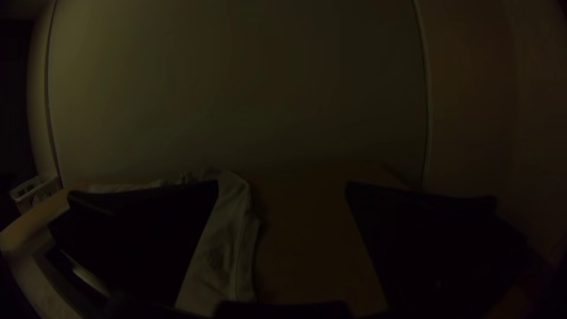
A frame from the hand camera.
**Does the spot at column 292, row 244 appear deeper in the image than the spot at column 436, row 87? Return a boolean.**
false

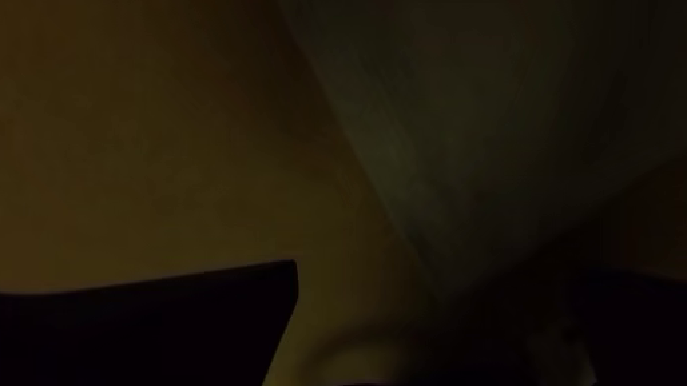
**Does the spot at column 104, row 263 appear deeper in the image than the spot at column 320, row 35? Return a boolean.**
true

